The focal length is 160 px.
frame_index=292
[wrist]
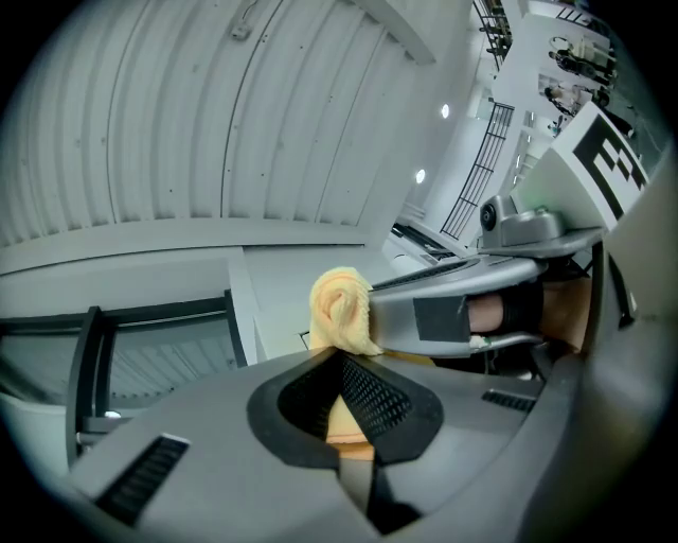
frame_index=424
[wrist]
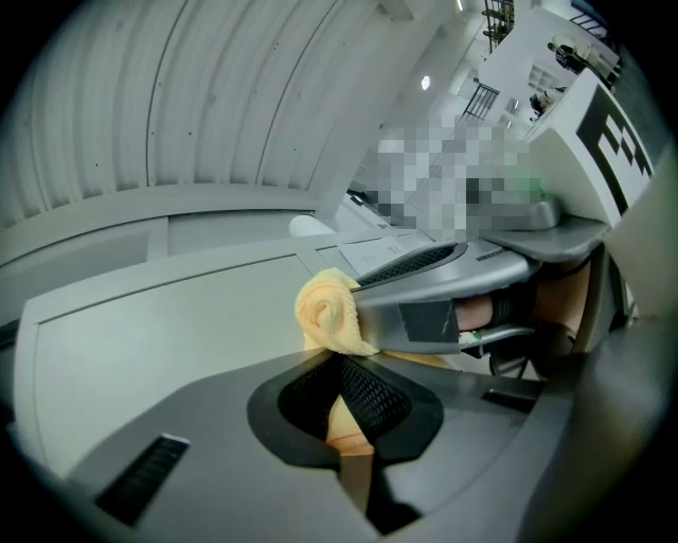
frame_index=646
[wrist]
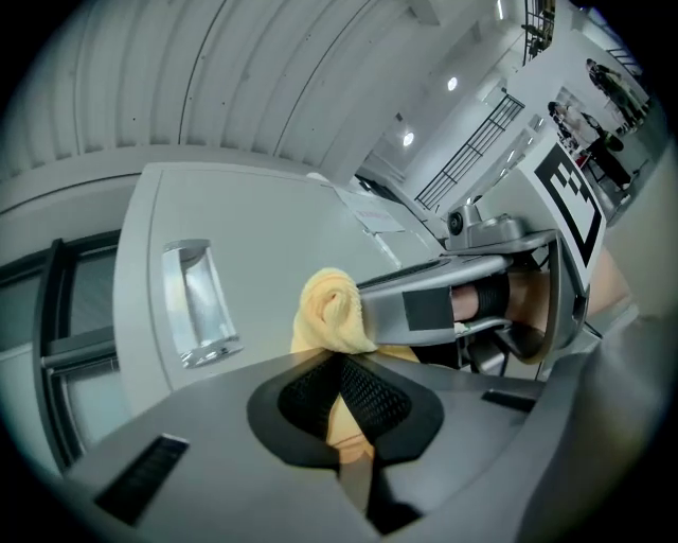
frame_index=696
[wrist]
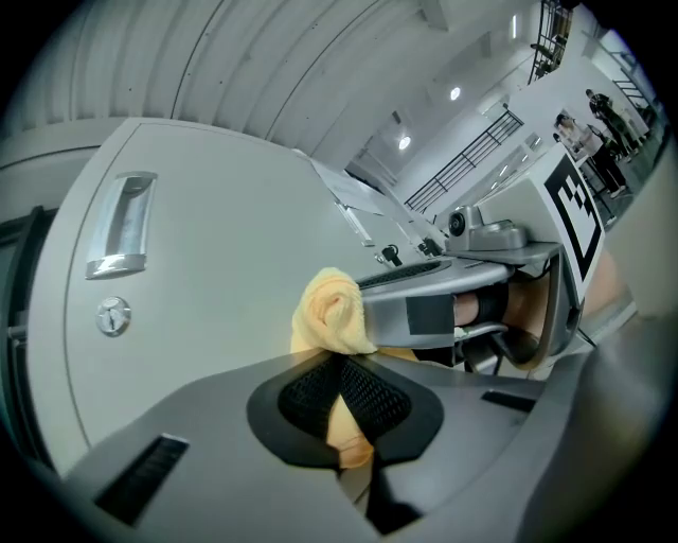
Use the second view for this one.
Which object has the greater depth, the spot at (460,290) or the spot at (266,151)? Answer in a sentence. I think the spot at (266,151).
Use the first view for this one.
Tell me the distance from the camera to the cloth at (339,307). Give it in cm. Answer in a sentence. The depth is 7.3 cm.
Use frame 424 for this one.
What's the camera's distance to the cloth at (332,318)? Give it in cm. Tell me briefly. 7.3 cm from the camera.
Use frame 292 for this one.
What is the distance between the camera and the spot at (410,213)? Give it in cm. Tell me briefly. 557.7 cm or so.
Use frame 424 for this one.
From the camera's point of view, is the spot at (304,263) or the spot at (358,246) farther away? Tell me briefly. Probably the spot at (358,246).
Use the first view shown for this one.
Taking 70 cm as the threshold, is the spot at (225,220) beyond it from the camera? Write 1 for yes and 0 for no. 1
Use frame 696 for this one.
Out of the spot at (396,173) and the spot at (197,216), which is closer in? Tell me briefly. Closer: the spot at (197,216)
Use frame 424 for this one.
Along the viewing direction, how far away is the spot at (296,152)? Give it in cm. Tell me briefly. Close to 106.0 cm.
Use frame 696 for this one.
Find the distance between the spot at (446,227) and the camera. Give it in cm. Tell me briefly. About 544.7 cm.
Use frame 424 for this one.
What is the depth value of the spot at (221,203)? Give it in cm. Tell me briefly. Roughly 81.5 cm.
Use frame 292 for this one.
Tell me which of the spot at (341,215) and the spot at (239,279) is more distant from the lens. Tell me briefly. The spot at (341,215), by depth.
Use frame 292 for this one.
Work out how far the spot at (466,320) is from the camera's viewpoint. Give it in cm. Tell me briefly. Roughly 4.9 cm.
